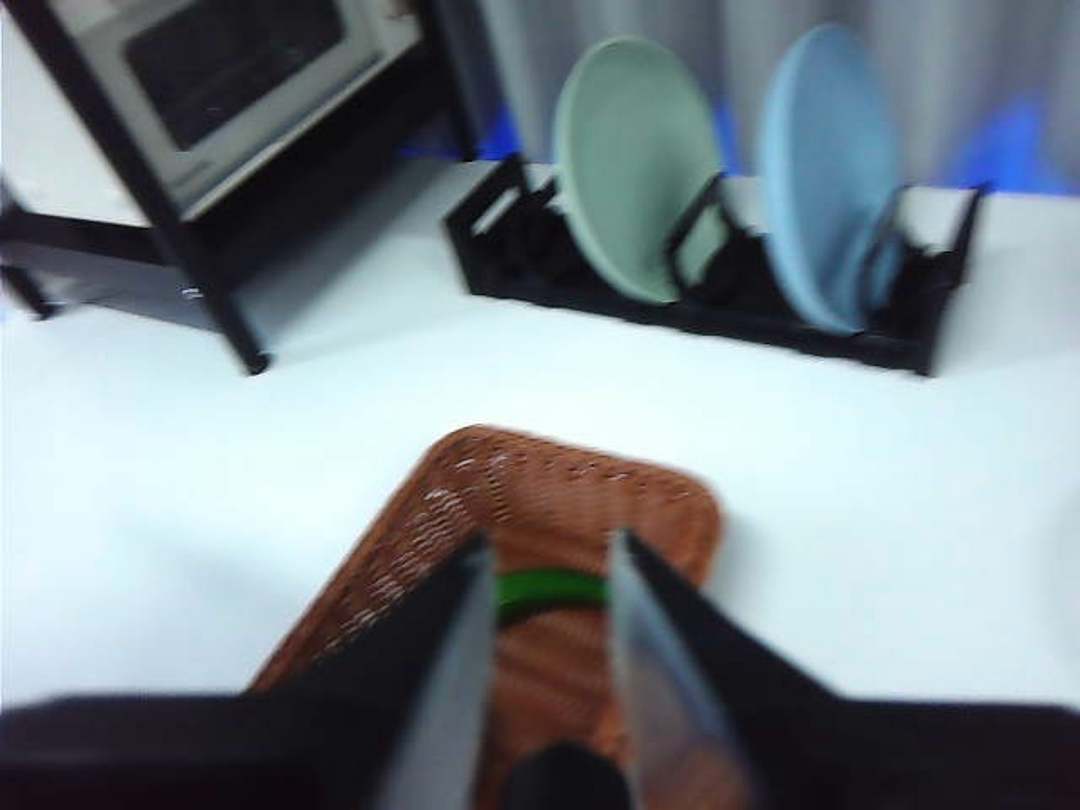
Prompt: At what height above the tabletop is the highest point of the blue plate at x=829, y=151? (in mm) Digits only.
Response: 196

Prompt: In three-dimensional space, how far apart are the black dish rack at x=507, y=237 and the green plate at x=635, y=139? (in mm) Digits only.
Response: 158

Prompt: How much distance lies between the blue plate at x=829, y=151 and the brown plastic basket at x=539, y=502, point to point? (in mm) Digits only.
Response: 325

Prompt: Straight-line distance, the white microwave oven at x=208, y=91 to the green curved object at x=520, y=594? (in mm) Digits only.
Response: 485

